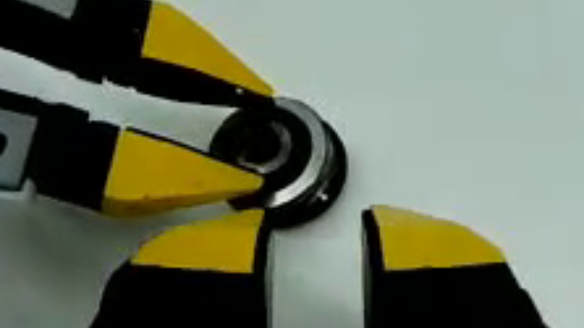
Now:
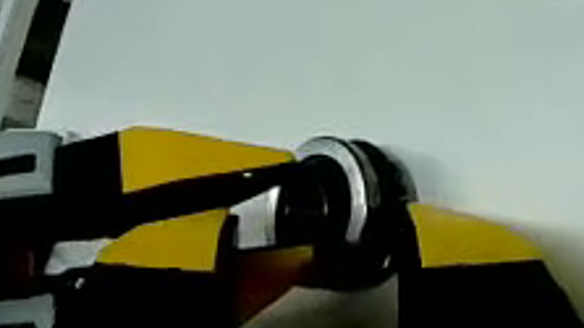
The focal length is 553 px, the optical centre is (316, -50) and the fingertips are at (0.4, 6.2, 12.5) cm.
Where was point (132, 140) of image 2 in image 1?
[161, 14]
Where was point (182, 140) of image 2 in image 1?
[199, 34]
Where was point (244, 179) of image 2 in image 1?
[234, 93]
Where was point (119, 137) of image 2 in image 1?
[150, 5]
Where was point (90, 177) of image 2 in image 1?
[104, 20]
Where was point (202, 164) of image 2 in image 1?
[210, 64]
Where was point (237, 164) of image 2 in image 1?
[236, 78]
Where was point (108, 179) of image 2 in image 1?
[128, 35]
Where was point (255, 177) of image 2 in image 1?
[241, 95]
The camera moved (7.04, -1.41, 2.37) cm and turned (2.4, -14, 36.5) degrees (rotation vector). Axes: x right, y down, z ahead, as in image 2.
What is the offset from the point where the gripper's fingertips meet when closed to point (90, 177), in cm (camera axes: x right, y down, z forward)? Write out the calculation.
Match in image 1: (104, 20)
Lens distortion: too large to triangulate
Estimated depth ~ 13.2 cm
Right of the camera ~ -6.1 cm
Down from the camera ~ 6.1 cm
Offset = (right, down, depth) - fingertips = (-6.1, 6.1, 13.2) - (0.4, 6.2, 12.5) = (-6.5, -0.1, 0.7) cm
Between the fingers? no
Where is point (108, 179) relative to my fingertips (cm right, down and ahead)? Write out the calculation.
Match in image 1: (128, 35)
Lens distortion: too large to triangulate
Estimated depth ~ 13.1 cm
Right of the camera ~ -5.5 cm
Down from the camera ~ 6.1 cm
Offset = (right, down, depth) - fingertips = (-5.5, 6.1, 13.1) - (0.4, 6.2, 12.5) = (-5.9, -0.1, 0.6) cm
Between the fingers? no
